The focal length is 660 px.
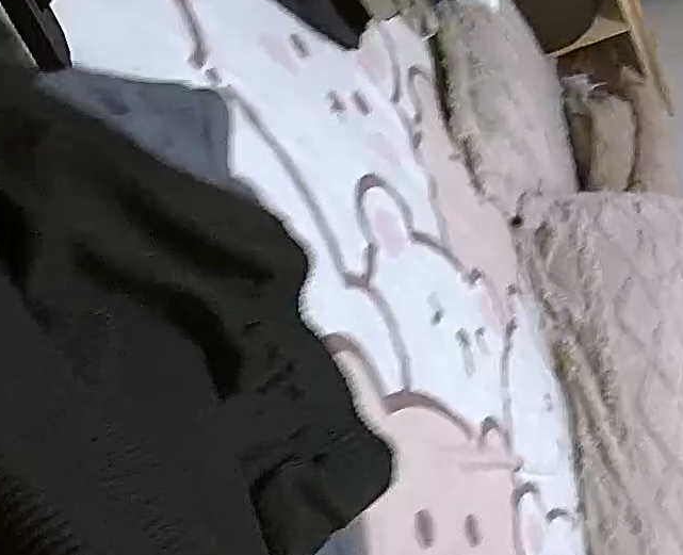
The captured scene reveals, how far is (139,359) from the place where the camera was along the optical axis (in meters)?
0.157

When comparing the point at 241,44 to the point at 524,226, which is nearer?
the point at 241,44

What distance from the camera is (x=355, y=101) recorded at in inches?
21.71

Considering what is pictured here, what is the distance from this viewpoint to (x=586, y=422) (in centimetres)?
81.0

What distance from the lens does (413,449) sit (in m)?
0.397

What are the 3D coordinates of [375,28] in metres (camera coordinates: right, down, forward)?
(0.040, -0.277, 0.686)

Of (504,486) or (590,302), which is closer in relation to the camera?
(504,486)

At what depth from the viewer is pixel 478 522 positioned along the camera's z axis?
1.477 feet

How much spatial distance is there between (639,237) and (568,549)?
1.610 feet

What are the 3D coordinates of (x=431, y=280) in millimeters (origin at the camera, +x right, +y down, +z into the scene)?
(73, 1, 543)

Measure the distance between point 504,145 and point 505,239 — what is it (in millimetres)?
124

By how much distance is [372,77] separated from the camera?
0.620 m

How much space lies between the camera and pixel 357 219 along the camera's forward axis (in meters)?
0.456

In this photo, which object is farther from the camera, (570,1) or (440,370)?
(570,1)

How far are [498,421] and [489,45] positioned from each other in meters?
0.511

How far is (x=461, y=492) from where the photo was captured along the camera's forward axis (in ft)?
1.441

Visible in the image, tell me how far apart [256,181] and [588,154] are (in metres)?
0.863
